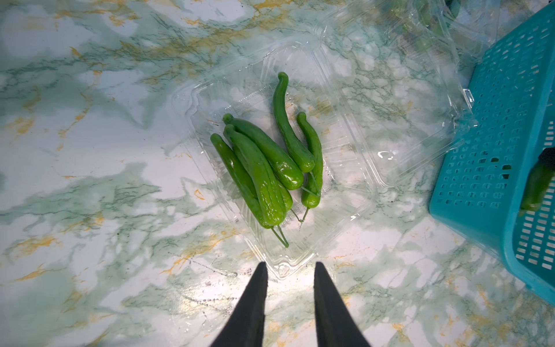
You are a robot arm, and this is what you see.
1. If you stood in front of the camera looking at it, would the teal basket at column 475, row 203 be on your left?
yes
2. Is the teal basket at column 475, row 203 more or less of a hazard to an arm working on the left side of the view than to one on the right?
less
